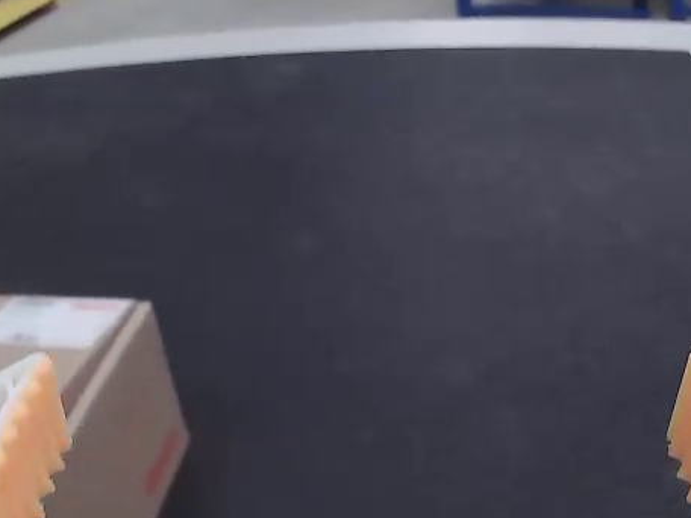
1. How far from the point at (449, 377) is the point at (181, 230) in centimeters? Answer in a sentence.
The point at (449, 377) lies at a distance from the point at (181, 230) of about 27.4 centimetres.
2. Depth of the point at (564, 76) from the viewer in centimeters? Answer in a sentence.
Relative to the camera, the point at (564, 76) sits at a depth of 84.9 centimetres.
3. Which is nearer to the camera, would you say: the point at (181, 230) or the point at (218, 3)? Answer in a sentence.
Out of the point at (181, 230) and the point at (218, 3), closest to the camera is the point at (181, 230).
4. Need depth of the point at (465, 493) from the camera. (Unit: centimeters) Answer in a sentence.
The point at (465, 493) lies at roughly 37.5 centimetres from the camera.
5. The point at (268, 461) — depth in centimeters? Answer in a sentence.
The point at (268, 461) lies at roughly 40.9 centimetres from the camera.
